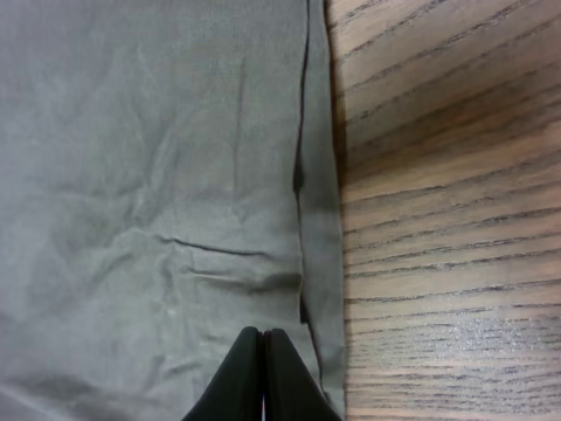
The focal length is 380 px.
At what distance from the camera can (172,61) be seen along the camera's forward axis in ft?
0.430

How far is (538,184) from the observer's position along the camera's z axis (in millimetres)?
107

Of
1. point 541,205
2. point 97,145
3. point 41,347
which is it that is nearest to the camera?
point 541,205

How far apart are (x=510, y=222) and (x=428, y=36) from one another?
58mm

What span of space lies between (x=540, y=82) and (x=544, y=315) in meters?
0.069

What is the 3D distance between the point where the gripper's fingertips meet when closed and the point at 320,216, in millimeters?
53

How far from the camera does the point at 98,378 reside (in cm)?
21.1

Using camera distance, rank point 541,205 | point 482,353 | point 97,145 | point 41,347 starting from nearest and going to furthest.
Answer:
point 541,205 → point 482,353 → point 97,145 → point 41,347

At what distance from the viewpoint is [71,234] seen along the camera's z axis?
180mm

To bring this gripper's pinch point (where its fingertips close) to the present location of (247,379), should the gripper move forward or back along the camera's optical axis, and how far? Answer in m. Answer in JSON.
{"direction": "back", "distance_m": 0.028}

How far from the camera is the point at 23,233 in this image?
7.56 inches

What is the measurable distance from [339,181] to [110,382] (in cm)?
17.8

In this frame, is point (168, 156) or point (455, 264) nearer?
point (455, 264)

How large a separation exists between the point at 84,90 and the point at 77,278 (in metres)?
0.097

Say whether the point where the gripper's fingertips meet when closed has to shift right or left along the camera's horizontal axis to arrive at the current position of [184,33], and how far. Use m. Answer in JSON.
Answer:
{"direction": "left", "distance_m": 0.028}

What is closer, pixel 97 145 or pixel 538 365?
pixel 538 365

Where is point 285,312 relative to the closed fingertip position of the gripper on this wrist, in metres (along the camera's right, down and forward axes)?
(0.007, 0.006, 0.055)

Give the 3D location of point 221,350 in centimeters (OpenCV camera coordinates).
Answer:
(-2.7, 6.3, 16.9)

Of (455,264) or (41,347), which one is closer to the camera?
(455,264)

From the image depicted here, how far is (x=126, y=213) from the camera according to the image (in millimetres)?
164

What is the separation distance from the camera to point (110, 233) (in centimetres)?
17.1

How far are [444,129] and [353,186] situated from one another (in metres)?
0.031

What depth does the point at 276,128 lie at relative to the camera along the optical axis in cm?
12.6

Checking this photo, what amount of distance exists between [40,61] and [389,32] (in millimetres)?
137

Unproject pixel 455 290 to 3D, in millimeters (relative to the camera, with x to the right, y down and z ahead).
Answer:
(56, 26, 125)

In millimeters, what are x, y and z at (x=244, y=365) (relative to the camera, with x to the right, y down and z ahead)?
(-7, 29, 71)

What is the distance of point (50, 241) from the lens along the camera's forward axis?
187 millimetres
